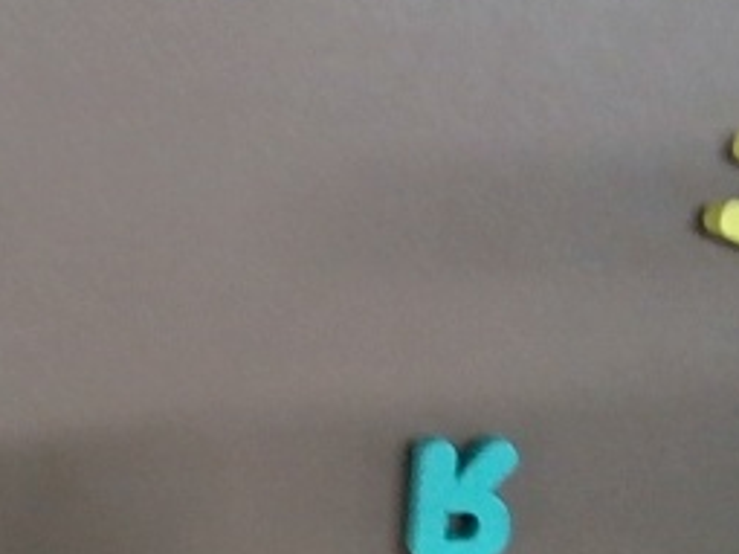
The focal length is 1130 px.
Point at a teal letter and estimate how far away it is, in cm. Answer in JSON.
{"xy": [459, 523], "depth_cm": 29.0}
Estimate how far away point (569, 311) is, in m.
0.29
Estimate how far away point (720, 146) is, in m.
0.29
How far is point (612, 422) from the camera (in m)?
0.29
